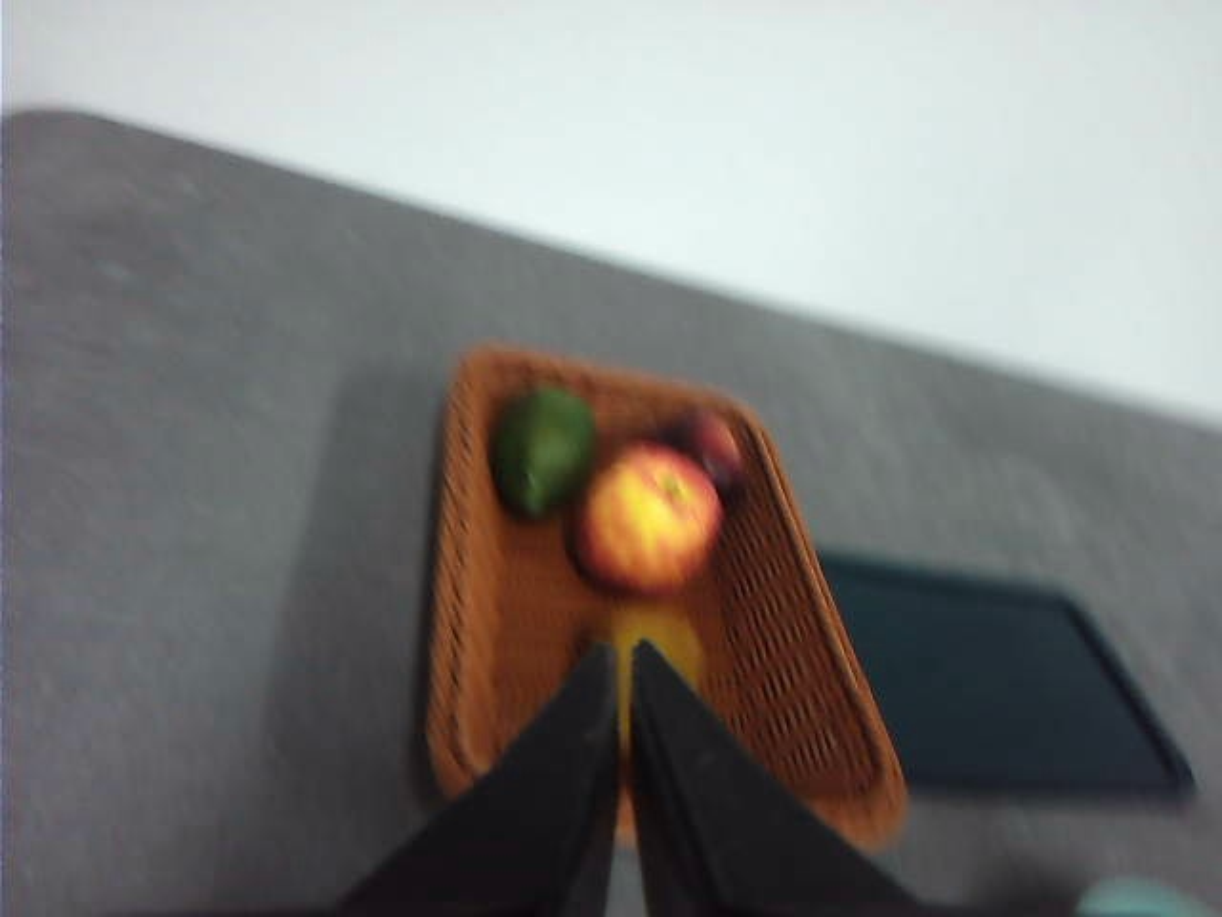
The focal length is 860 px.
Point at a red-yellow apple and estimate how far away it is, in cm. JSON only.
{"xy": [648, 514], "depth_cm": 41.5}
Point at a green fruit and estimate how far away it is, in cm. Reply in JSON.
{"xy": [543, 449], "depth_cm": 44.7}
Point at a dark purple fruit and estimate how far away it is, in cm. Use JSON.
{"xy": [713, 442], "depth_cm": 47.6}
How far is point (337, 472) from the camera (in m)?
0.461
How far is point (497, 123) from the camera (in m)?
0.683
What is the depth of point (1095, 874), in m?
0.441
